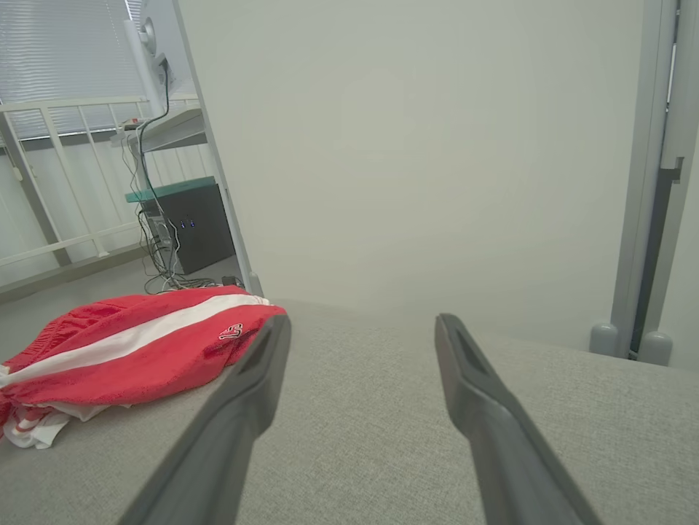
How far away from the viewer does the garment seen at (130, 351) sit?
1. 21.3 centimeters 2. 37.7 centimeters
2. 37.7 centimeters
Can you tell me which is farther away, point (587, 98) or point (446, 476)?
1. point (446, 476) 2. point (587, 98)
2. point (587, 98)
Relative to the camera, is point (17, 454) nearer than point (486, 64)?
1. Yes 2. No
1. Yes
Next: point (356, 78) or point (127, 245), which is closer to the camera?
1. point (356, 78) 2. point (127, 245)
1. point (356, 78)
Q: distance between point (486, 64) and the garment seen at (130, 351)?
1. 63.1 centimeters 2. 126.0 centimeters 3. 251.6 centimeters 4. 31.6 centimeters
1. 63.1 centimeters
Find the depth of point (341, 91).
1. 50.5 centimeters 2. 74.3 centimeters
2. 74.3 centimeters
